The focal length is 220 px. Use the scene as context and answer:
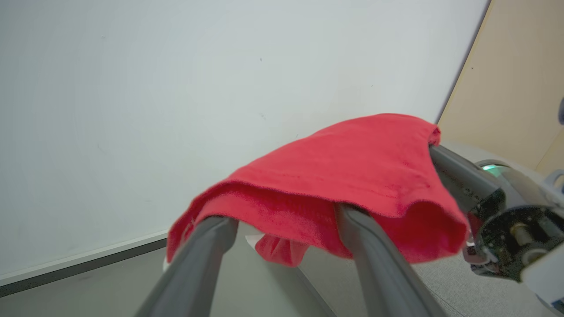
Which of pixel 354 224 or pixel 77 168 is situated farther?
pixel 77 168

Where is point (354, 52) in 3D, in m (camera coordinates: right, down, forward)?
(0.271, -0.438, 0.800)

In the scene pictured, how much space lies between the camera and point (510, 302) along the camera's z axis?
334 mm

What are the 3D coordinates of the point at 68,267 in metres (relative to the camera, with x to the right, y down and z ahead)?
(-0.597, 0.278, 0.561)

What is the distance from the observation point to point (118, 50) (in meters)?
0.436

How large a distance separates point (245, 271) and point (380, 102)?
0.942 m

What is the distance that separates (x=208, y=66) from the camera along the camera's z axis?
549 millimetres

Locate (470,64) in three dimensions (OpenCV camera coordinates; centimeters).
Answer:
(109.9, -61.2, 120.9)

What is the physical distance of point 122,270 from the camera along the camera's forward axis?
0.632 metres

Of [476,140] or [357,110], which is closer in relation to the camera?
[357,110]

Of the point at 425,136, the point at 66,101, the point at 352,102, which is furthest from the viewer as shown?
the point at 352,102

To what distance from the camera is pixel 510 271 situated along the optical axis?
0.109 metres

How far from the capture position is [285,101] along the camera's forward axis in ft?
2.395

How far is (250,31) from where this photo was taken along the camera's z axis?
1.857 ft

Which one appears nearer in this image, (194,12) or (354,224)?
(354,224)

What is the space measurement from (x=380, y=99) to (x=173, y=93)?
89.4cm

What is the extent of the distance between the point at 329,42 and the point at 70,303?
3.546 ft

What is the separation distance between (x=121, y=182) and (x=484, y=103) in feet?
5.666

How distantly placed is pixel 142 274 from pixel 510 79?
1.798 metres

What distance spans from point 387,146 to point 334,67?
2.478 feet

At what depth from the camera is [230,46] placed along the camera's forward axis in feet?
1.825

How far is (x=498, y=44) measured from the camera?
1.041 m

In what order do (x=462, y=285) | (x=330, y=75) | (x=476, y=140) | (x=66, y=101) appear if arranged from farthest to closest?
(x=476, y=140) → (x=330, y=75) → (x=66, y=101) → (x=462, y=285)
